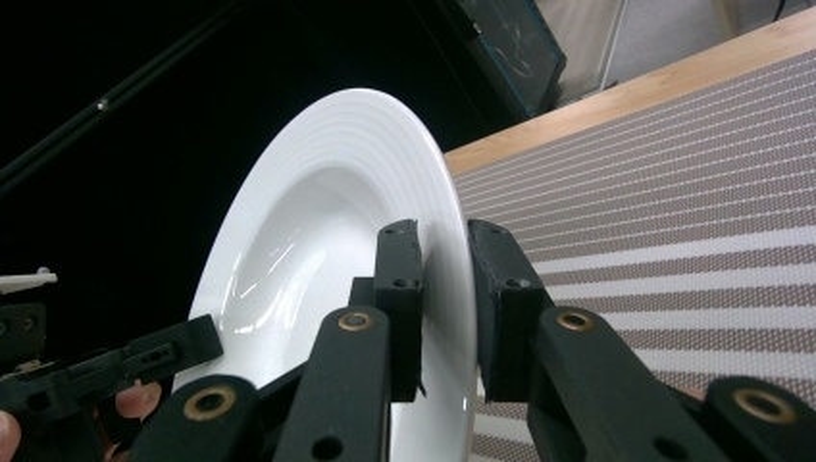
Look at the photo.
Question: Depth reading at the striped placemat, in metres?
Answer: about 0.245 m

